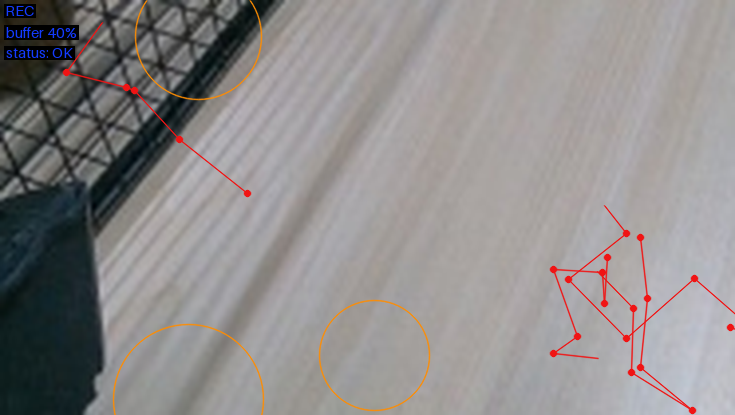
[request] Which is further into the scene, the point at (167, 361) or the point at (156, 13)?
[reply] The point at (156, 13)
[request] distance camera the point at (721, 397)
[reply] 20.8 cm
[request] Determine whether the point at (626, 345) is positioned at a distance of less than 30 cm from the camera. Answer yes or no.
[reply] Yes
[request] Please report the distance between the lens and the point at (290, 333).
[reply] 21.6 cm
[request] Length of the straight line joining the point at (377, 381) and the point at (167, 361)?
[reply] 5.1 cm
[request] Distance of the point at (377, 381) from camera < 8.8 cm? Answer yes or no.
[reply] No
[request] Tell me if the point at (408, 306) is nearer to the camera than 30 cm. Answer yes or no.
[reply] Yes
